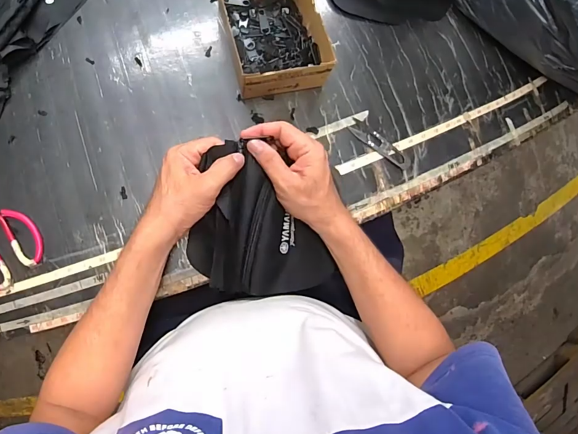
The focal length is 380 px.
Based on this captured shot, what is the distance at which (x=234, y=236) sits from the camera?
17.47 inches

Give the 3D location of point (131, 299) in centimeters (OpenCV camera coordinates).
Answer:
(-16.5, 9.1, 37.2)

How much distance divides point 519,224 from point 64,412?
1.663m

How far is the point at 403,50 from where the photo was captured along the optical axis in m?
0.532

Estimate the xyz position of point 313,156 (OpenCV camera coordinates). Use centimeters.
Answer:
(2.8, -6.6, 41.8)

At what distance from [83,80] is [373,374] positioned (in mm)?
518

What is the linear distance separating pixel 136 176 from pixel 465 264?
127.4 cm

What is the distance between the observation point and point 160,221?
1.247 feet

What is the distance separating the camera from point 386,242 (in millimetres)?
647

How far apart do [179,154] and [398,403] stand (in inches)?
13.10

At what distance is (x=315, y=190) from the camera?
420mm

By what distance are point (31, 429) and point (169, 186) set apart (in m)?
0.298

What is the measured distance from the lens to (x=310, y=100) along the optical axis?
505 mm

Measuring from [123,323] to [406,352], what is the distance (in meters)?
0.329

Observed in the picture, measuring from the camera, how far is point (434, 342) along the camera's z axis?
0.423 meters

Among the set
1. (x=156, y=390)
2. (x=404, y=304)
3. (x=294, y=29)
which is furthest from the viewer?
(x=294, y=29)

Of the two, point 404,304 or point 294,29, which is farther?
point 294,29

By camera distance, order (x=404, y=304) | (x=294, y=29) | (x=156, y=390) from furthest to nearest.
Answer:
1. (x=294, y=29)
2. (x=404, y=304)
3. (x=156, y=390)

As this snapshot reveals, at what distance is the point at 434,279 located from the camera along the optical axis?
4.308 feet

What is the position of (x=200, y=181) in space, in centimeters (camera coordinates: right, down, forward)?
(-9.3, -3.7, 38.8)

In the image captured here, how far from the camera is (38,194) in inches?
17.11
